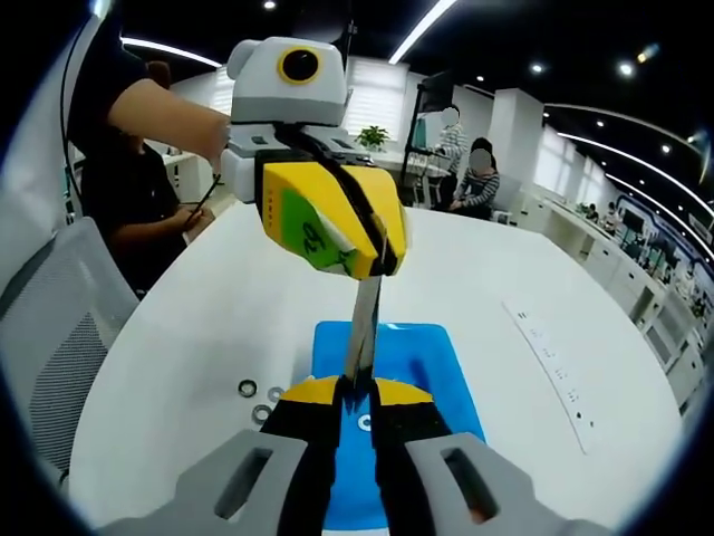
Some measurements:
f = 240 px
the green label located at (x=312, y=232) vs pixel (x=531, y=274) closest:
The green label located at (x=312, y=232).
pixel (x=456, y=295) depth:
0.345 m.
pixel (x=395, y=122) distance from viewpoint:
3.461 m.
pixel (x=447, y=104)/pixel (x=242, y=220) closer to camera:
Pixel (x=242, y=220).
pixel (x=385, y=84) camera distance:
3.078 m.
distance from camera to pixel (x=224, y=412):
0.153 m.
